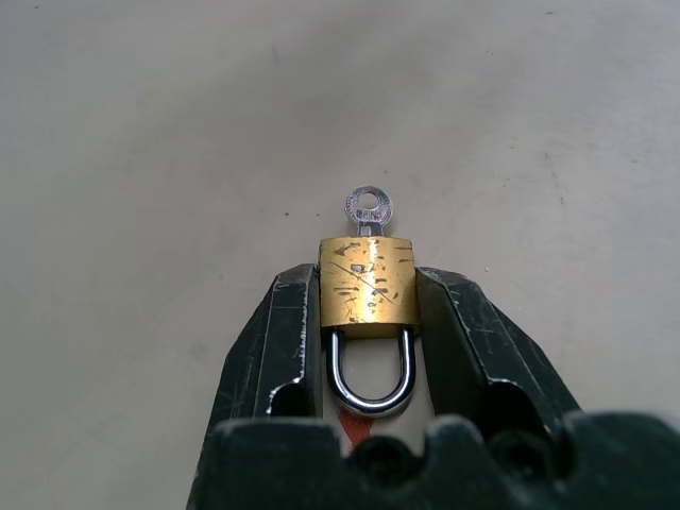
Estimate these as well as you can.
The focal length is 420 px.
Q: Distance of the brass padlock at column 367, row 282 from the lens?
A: 0.100 metres.
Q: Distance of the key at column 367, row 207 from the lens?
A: 0.112 metres.
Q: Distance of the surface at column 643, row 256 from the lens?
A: 0.108 metres.
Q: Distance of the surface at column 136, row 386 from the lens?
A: 0.087 metres.
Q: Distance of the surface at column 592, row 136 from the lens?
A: 0.129 metres.
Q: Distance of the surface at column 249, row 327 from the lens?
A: 0.082 metres.
